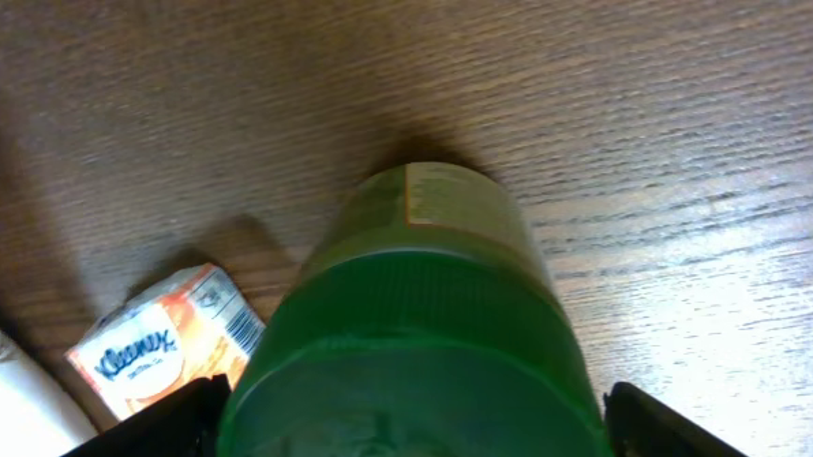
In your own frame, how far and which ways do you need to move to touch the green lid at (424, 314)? right by 0.3cm; up by 3.2cm; back by 1.2cm
